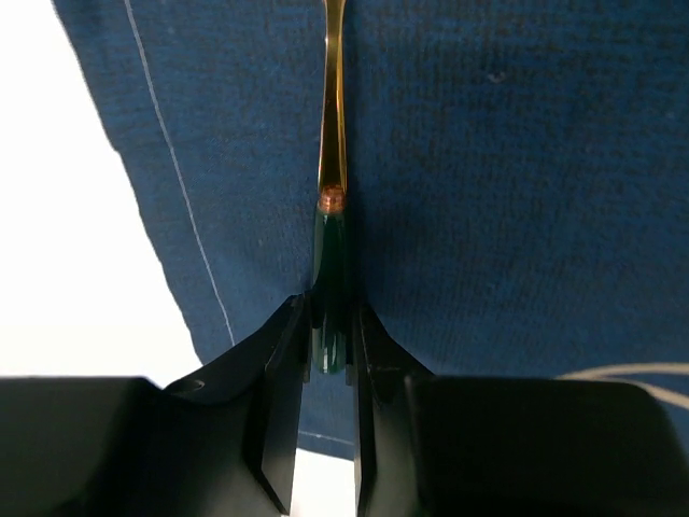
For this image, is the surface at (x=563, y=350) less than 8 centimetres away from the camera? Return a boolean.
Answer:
False
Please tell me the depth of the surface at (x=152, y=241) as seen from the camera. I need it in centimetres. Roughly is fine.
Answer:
About 16 centimetres.
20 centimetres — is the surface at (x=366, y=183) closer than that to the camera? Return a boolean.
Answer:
True
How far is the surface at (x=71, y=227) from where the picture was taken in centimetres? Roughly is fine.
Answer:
About 17 centimetres.
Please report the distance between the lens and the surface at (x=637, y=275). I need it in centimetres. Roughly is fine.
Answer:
About 11 centimetres.
